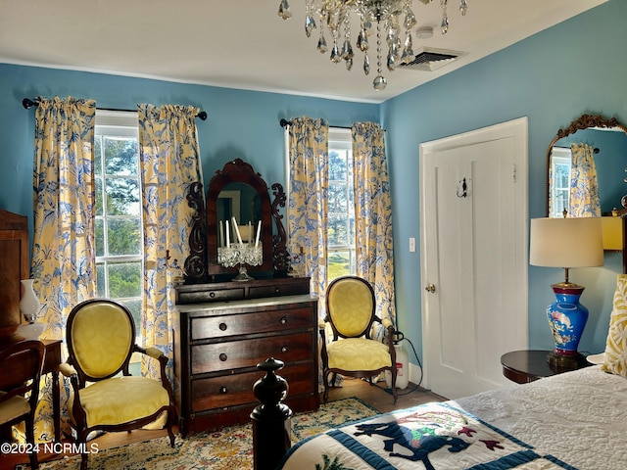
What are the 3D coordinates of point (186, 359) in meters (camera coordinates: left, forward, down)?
(0.87, 3.23, 0.86)

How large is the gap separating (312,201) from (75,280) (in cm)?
197

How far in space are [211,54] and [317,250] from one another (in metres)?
1.84

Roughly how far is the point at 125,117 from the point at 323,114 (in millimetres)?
1719

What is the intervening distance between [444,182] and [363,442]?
2.78m

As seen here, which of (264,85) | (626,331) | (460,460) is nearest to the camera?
(460,460)

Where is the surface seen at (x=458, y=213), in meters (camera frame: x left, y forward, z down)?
(-1.14, 3.70, -0.17)

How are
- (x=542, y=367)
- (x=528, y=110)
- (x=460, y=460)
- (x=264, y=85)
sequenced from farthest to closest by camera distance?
(x=264, y=85), (x=528, y=110), (x=542, y=367), (x=460, y=460)

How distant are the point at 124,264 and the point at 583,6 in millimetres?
3484

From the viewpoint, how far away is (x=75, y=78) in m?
3.45

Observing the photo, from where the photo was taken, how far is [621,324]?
2.09m

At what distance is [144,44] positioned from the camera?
300 centimetres

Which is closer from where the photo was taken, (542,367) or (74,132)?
(542,367)

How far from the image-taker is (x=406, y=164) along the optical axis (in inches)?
169

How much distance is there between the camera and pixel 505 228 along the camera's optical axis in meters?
3.27

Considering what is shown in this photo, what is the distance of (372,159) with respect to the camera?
4.40 meters

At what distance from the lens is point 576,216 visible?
8.84ft

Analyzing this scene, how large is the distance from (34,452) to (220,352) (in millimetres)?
1214

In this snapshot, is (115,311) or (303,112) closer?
(115,311)

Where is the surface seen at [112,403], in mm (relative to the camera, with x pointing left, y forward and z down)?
(1192, 2785, 1001)

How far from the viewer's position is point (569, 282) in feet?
9.00

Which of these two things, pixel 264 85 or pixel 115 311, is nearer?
pixel 115 311

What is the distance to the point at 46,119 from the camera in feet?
10.8
